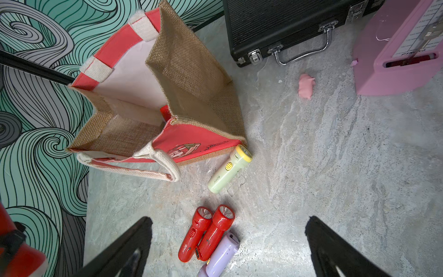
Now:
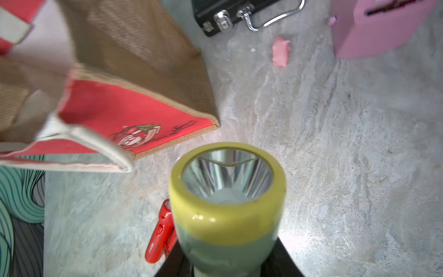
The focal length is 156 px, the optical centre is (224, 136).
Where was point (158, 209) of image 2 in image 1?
[190, 214]
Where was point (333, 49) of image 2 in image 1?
[354, 86]
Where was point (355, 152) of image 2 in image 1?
[373, 180]
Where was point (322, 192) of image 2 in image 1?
[341, 213]
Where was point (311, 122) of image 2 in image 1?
[332, 149]
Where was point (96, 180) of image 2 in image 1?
[134, 184]
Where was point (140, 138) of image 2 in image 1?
[182, 152]
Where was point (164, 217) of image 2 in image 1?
[197, 222]
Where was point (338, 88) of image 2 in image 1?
[358, 121]
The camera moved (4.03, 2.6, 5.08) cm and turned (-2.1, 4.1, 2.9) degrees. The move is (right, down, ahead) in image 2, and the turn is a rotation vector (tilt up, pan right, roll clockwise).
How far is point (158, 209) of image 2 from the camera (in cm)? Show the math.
Match in image 1: (190, 214)
Lens distortion: small, but non-square pixels can throw off triangulation
Estimated depth ≈ 36.2 cm
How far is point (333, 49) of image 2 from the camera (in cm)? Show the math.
Match in image 1: (354, 86)
Lens distortion: small, but non-square pixels can throw off triangulation
Estimated depth ≈ 27.5 cm
